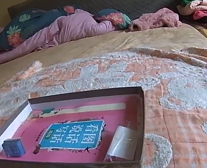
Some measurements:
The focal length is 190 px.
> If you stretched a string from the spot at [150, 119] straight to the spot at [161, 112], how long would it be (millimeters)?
~32 millimeters
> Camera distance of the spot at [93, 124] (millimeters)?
It's roughly 367 millimeters from the lens.
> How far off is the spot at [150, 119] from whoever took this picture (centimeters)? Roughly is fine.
I'd say 36 centimeters.
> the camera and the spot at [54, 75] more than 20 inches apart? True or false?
True.
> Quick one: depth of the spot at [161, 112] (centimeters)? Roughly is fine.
37 centimeters.
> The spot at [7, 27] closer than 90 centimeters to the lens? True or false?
False.
